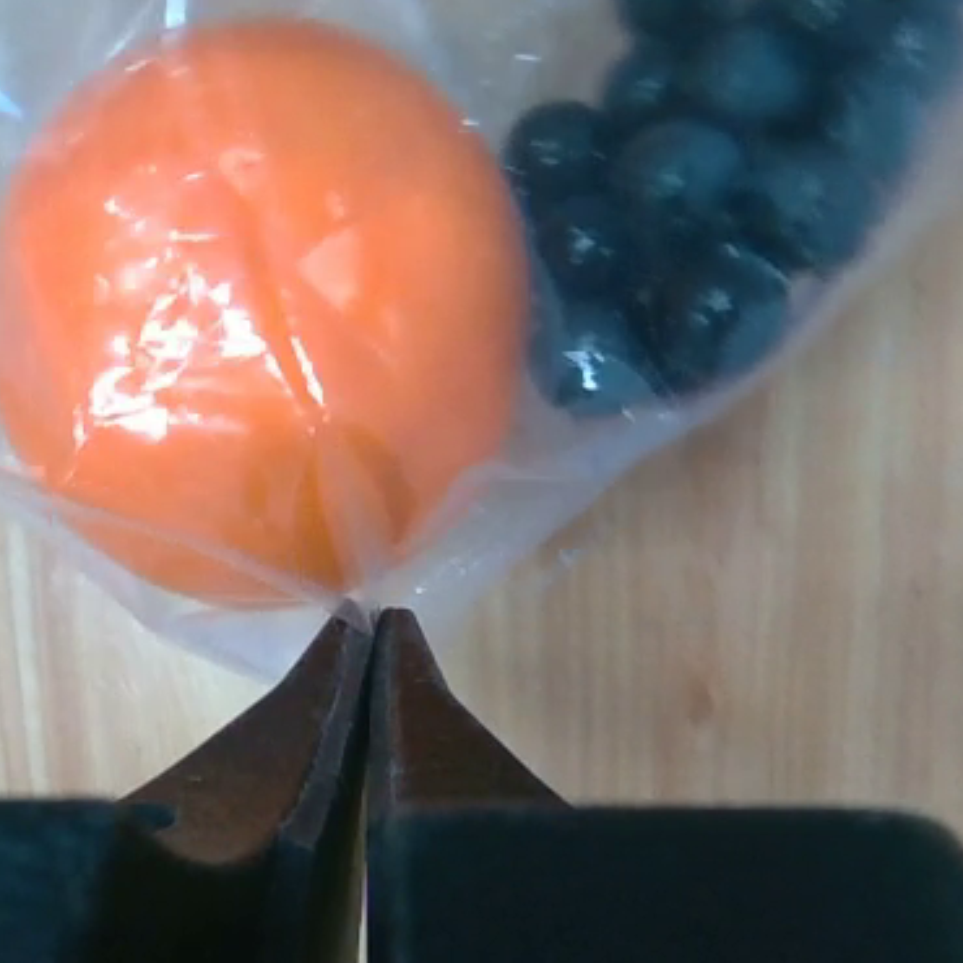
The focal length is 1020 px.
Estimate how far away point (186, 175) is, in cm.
12.9
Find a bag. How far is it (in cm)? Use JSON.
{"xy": [290, 232], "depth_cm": 12.7}
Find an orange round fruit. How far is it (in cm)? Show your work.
Position in the image: (256, 271)
Endpoints: (256, 22), (256, 599)
Size in pixels = 599 - 22 = 577 px
Real size ~ 7.7 cm
Distance = focal length * real size / size in pixels = 1020 * 7.7 / 577 = 13.6 cm
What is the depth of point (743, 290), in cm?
14.7
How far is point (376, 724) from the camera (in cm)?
10.2
